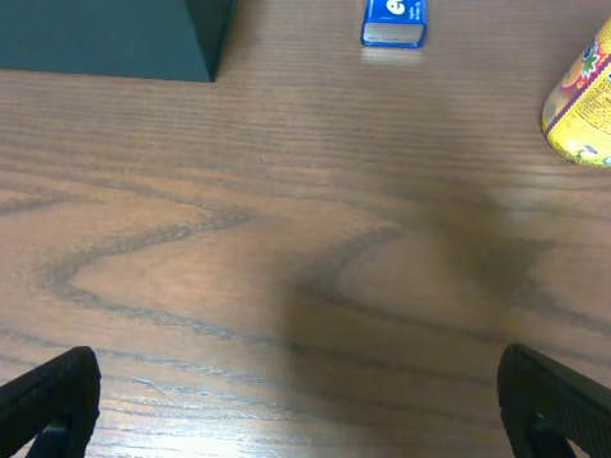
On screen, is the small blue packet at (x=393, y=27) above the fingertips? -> yes
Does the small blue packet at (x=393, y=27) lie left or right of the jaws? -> right
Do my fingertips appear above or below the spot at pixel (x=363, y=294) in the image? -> below
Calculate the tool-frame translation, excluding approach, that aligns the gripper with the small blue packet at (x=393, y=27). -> right 0.060 meters; up 0.078 meters
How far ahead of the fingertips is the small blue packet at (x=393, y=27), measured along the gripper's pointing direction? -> roughly 0.207 meters
